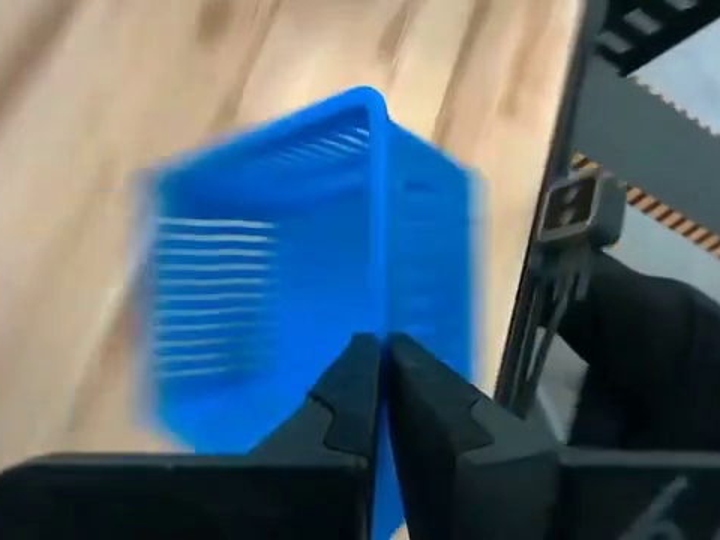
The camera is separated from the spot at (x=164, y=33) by 11.5 inches.
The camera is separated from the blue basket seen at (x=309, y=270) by 7.2 inches.
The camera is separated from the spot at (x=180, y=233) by 7.3 inches.
